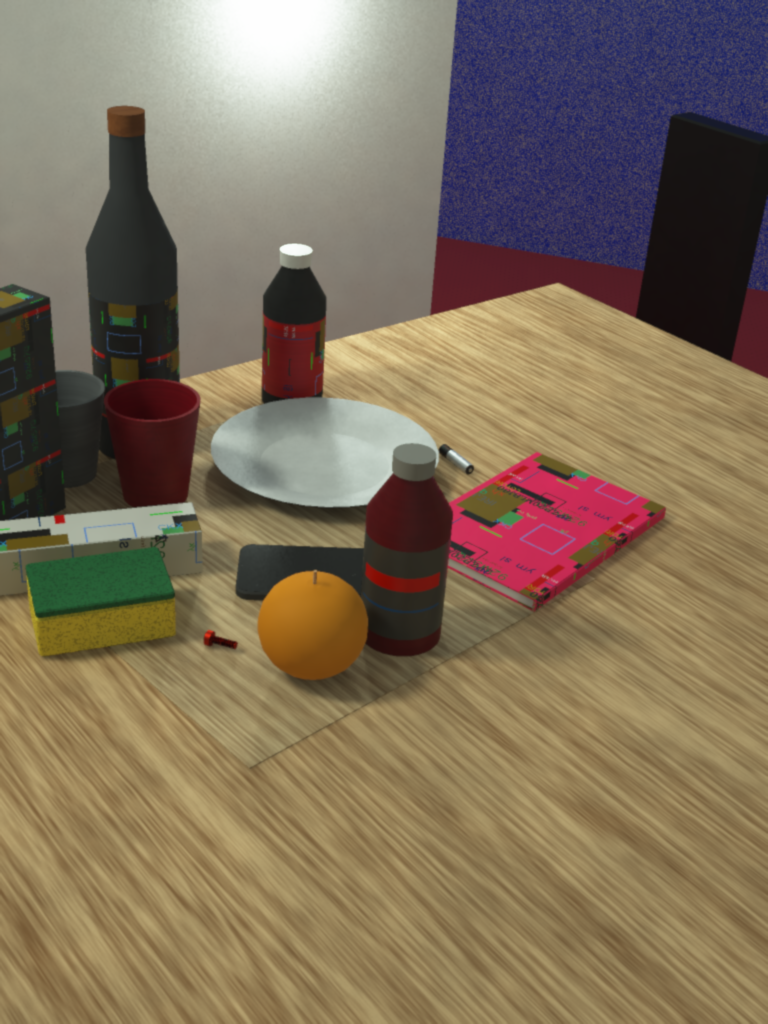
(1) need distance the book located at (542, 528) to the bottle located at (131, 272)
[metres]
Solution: 0.401
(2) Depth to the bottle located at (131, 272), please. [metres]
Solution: 1.066
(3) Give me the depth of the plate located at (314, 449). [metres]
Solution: 1.192
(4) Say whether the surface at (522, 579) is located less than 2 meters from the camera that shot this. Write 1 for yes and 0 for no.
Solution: 1
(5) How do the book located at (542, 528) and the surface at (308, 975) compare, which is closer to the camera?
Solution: surface at (308, 975)
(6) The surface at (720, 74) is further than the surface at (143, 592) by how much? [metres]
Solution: 2.921
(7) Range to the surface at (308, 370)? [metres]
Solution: 1.243
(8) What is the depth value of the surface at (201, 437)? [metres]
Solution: 1.206
